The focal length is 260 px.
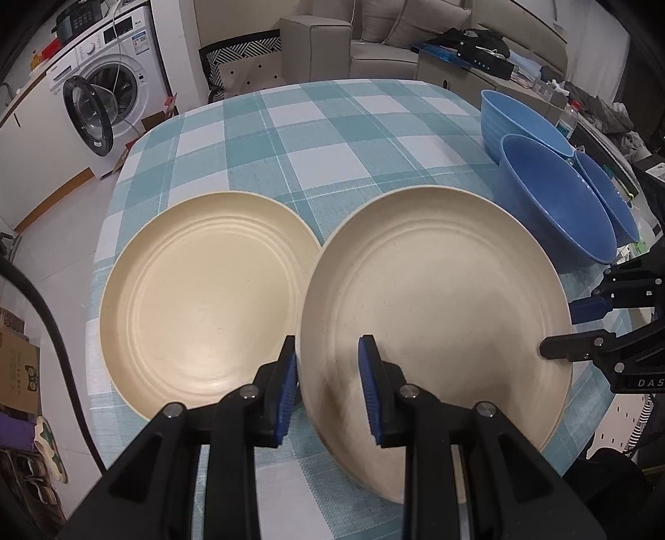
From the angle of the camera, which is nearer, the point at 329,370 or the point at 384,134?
the point at 329,370

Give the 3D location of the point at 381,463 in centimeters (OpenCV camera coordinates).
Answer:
(2.4, 9.4, 9.8)

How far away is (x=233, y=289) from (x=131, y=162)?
33.1 centimetres

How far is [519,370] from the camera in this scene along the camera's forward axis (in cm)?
13.3

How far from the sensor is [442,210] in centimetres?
16.6

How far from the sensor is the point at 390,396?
76 millimetres

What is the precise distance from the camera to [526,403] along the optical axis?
4.75 inches

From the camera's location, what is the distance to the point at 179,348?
0.165 metres

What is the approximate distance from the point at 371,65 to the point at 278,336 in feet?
3.962

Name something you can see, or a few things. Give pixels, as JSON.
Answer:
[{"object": "grey sofa", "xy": [375, 45]}, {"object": "washing machine", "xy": [108, 89]}]

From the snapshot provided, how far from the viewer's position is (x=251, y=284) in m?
0.192

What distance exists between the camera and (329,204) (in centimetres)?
24.1

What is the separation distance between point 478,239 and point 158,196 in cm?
33.5

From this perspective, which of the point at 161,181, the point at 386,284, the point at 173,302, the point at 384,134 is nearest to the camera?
the point at 386,284

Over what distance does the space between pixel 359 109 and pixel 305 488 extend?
0.468 m

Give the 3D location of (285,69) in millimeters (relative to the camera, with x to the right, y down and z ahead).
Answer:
(-301, -1293, 1254)

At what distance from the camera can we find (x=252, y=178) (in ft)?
0.851

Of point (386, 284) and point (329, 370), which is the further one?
point (386, 284)
